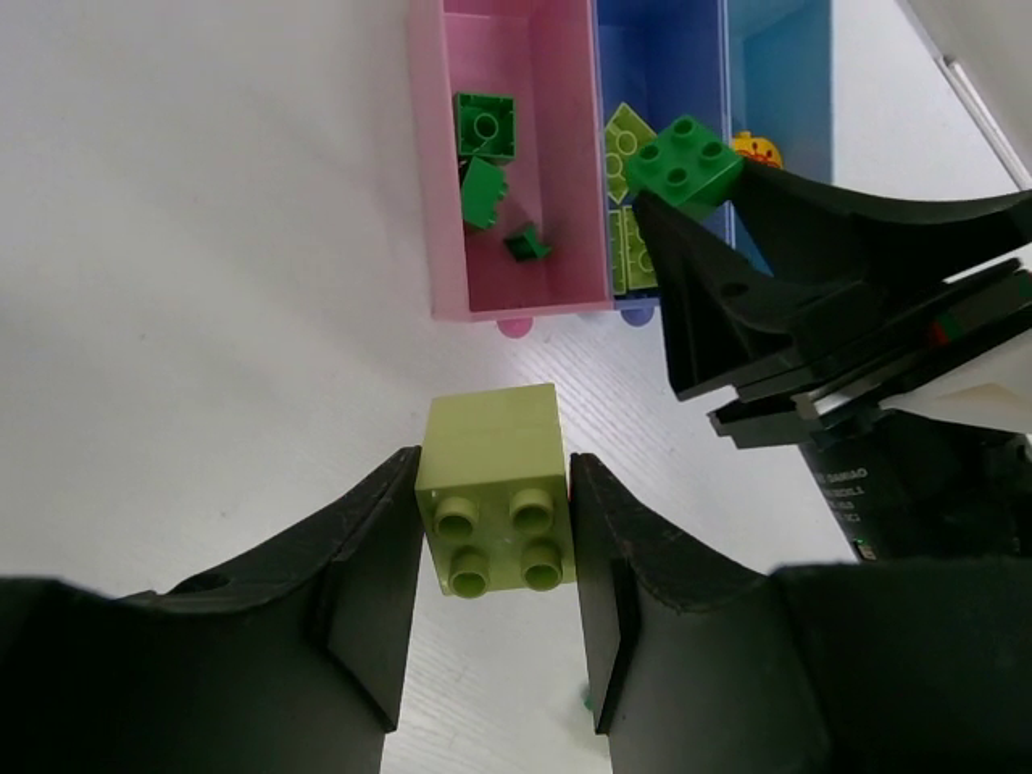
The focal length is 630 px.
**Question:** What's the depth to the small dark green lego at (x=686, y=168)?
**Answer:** Estimated at 22.5 cm.

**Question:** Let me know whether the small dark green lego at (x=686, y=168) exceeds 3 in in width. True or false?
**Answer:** false

